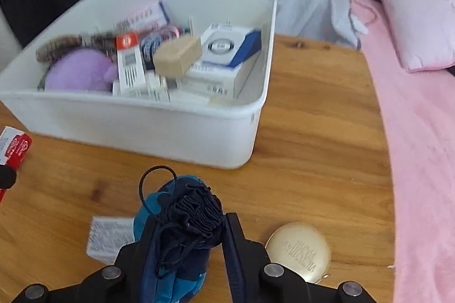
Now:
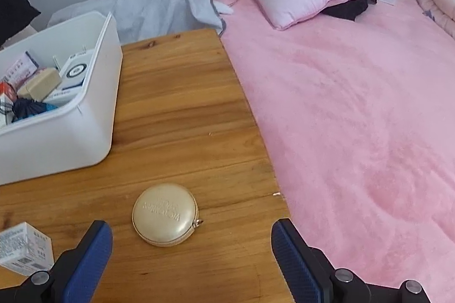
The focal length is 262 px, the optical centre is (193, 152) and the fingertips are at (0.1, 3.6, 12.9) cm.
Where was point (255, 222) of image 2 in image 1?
[367, 289]
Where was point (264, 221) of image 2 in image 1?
[374, 290]
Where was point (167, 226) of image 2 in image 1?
[299, 272]
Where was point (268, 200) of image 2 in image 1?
[382, 271]
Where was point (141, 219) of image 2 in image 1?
[276, 257]
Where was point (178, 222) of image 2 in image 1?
[312, 273]
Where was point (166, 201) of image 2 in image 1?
[305, 246]
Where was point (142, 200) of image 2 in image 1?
[280, 236]
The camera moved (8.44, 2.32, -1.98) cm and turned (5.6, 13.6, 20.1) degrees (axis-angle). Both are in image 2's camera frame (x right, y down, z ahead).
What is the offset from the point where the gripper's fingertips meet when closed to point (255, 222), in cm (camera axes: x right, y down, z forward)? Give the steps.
Same point in image 1: (367, 289)
Lens distortion: too large to triangulate
Estimated depth ~ 19.9 cm
Right of the camera ~ 4.9 cm
Down from the camera ~ 5.6 cm
From the fingertips = (right, down, depth) - fingertips = (4.9, 5.6, 19.9) - (0.1, 3.6, 12.9) = (4.8, 2.0, 7.0) cm
Between the fingers? no
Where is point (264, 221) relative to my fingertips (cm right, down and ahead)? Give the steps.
Same point in image 1: (374, 290)
Lens distortion: too large to triangulate
Estimated depth ~ 19.9 cm
Right of the camera ~ 5.7 cm
Down from the camera ~ 5.5 cm
From the fingertips = (right, down, depth) - fingertips = (5.7, 5.5, 19.9) - (0.1, 3.6, 12.9) = (5.6, 1.9, 7.0) cm
Between the fingers? no
